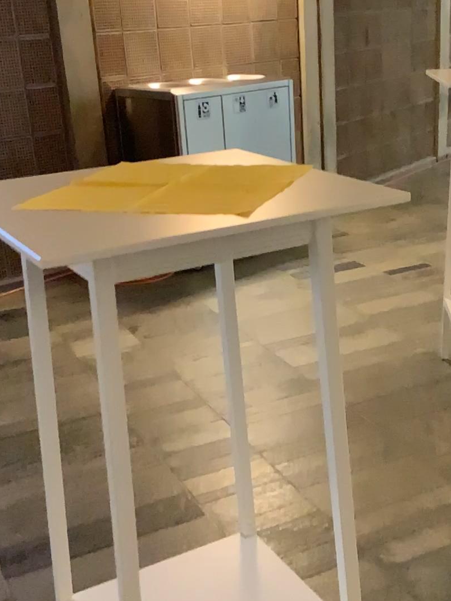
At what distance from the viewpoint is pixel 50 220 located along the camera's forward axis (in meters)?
1.35

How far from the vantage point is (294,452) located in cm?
310

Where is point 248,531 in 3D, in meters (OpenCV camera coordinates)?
(0.05, 0.54, 2.06)

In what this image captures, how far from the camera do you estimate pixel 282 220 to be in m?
1.36

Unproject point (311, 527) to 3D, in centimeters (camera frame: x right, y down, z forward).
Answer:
(26, 68, 266)

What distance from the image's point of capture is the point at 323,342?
1552 millimetres

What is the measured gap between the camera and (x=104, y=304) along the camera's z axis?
4.29 feet

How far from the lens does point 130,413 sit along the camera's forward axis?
3500mm

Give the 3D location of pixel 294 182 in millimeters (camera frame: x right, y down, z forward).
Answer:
(119, -203, 1539)

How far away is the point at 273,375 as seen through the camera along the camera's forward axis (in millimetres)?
3754

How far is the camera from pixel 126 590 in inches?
56.5

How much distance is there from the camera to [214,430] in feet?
10.7
